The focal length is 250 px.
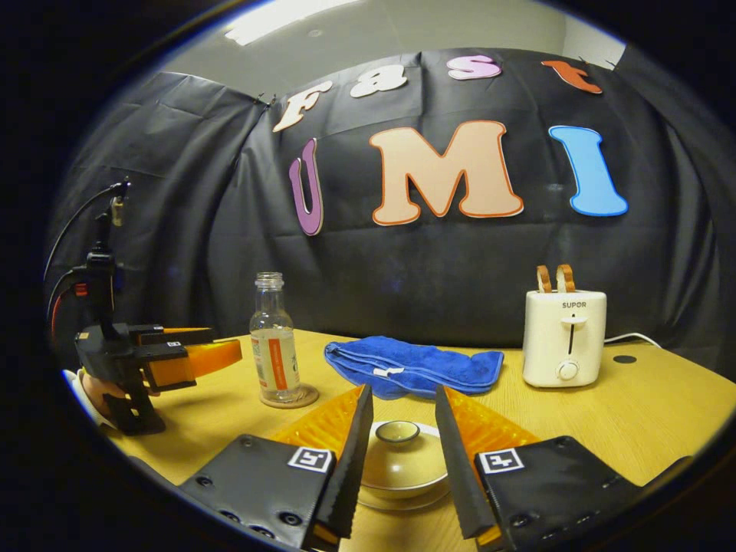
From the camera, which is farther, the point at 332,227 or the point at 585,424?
the point at 332,227

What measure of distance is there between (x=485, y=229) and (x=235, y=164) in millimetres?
1114

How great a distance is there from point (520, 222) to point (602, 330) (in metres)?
0.367

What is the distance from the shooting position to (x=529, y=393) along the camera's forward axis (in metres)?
0.298

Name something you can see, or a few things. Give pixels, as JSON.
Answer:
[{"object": "tabletop", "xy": [633, 415]}]

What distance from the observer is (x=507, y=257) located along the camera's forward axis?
53.4 centimetres

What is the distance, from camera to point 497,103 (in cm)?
51.3

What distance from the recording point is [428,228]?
62.2cm

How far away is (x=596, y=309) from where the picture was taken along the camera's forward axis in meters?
0.248

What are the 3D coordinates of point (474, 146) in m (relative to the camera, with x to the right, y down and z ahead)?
(0.275, -0.412, 0.548)

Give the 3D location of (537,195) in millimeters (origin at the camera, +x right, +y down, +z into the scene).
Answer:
(416, -237, 485)

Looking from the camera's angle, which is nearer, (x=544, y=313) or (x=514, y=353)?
(x=544, y=313)

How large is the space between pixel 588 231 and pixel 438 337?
52.0 cm

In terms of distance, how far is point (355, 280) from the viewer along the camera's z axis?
28.48 inches

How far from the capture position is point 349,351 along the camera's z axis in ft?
1.698

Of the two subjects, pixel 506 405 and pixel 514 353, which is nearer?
pixel 506 405

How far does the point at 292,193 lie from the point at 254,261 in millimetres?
299

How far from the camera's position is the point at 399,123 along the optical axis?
64.2 centimetres
